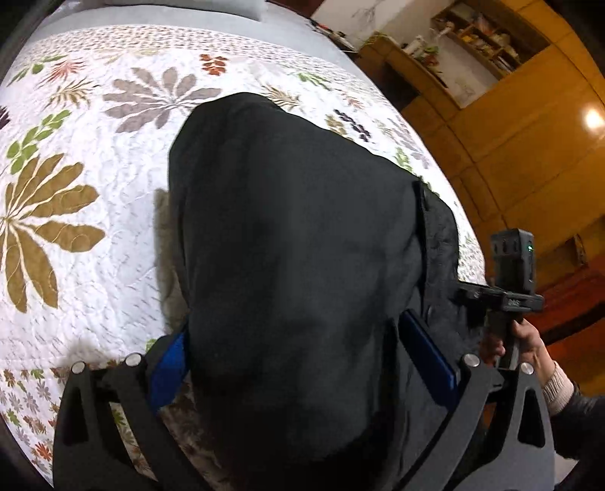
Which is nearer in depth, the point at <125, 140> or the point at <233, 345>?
point at <233, 345>
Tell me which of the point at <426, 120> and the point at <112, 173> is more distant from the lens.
point at <426, 120>
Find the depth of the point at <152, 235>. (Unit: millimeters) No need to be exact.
131
